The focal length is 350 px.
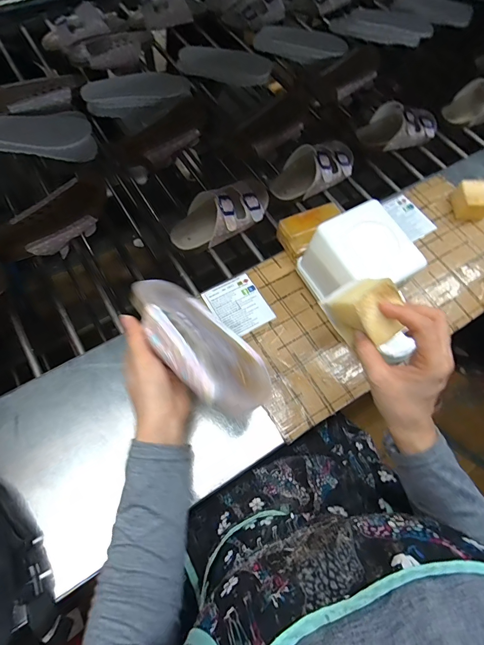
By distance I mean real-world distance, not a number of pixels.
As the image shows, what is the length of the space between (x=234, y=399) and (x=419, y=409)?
17.2cm

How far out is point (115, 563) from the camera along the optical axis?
0.299m

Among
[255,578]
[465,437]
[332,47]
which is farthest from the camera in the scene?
[465,437]

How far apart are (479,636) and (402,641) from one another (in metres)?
0.035

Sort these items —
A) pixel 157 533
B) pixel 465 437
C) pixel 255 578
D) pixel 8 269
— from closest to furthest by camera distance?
1. pixel 255 578
2. pixel 157 533
3. pixel 8 269
4. pixel 465 437

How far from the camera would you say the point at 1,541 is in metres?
0.354

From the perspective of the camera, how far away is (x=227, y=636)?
0.203 metres

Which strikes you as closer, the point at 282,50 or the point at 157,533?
the point at 157,533

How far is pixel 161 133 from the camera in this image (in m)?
0.659

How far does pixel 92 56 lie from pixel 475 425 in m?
1.529

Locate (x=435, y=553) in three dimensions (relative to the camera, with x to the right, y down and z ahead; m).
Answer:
(0.122, 0.145, 0.219)

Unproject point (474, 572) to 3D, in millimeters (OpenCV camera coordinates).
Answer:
(135, 146, 202)

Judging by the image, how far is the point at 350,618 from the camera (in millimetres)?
188

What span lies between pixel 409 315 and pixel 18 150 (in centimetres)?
74.1

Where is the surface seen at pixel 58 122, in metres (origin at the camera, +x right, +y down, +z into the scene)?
(-0.354, -0.386, 0.672)

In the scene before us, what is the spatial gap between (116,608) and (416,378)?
0.320m

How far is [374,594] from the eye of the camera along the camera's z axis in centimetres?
19.8

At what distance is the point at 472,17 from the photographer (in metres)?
0.980

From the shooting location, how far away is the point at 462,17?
97.0 centimetres

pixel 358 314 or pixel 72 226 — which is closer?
pixel 358 314

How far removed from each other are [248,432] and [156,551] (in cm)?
23.3

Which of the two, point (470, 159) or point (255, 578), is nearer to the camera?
point (255, 578)

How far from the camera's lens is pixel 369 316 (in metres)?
0.320
